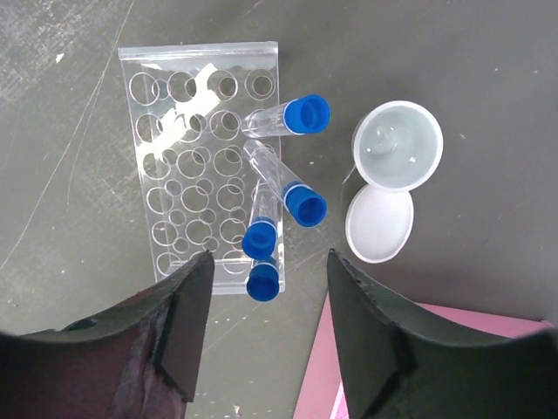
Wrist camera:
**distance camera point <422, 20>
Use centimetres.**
That's 18.6 cm.

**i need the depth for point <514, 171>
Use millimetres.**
Estimated at 214 mm.

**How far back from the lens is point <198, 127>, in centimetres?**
17.3 cm.

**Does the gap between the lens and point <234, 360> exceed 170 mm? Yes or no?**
Yes.

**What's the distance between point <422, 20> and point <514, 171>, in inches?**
About 4.3 in.

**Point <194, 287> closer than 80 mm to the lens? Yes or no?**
No.

